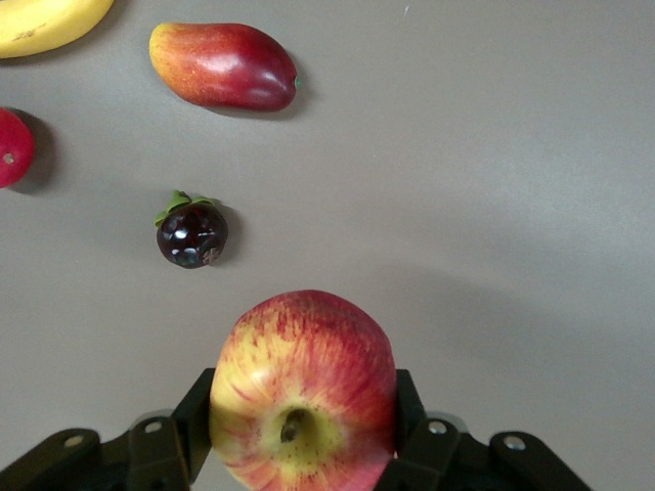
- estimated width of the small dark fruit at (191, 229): 6.4 cm
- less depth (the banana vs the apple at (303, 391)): The apple
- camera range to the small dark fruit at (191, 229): 33.7 cm
